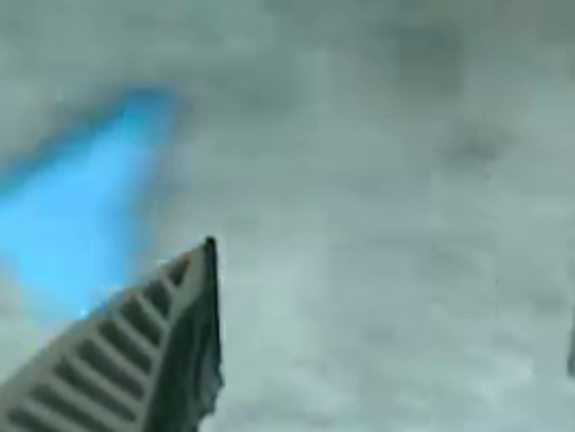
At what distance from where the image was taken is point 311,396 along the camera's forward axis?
180mm

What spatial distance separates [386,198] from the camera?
0.160 m

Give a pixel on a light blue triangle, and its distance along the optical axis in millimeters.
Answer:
(71, 209), 156 millimeters

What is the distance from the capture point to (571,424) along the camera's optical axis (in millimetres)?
190

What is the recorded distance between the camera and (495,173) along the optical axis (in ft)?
0.520

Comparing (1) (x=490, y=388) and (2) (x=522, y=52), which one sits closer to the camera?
(2) (x=522, y=52)

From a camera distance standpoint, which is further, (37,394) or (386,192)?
(386,192)

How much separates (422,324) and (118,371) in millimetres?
82

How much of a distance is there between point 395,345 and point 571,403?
0.039m

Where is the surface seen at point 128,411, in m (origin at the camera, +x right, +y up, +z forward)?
(-0.016, -0.019, 0.098)

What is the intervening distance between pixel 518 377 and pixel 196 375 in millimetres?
88

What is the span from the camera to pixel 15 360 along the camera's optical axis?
172 millimetres

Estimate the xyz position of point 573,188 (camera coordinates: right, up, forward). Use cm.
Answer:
(4.8, 0.5, 16.1)

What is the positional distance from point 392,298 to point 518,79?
0.146 ft

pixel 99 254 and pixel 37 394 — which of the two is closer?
pixel 37 394

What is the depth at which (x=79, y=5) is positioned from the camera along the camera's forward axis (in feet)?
0.458

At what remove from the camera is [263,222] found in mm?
160

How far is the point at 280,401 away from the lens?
180mm
